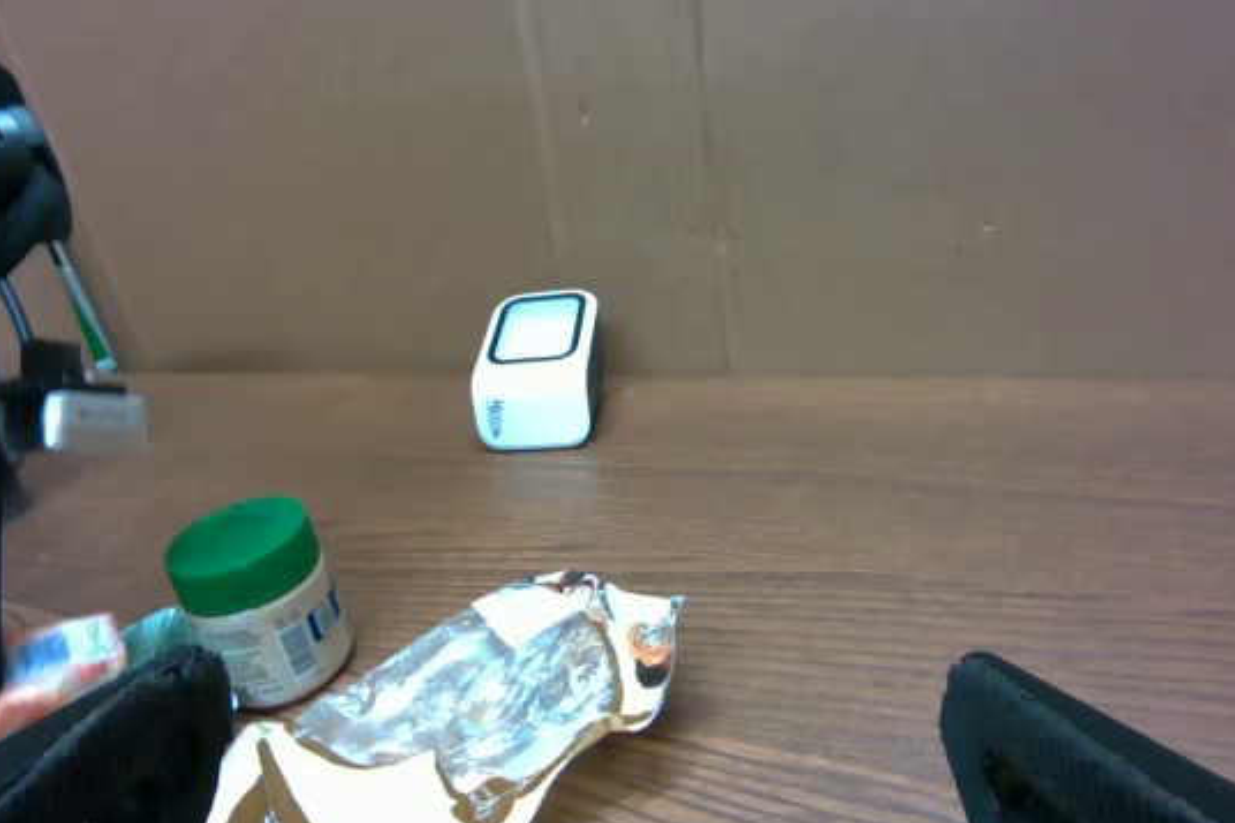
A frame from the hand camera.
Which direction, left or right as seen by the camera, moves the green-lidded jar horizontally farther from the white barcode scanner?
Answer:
left
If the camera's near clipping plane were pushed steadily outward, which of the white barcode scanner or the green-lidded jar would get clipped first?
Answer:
the green-lidded jar
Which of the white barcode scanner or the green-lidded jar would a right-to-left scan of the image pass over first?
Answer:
the white barcode scanner
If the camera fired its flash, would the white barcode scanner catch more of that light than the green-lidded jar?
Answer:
no
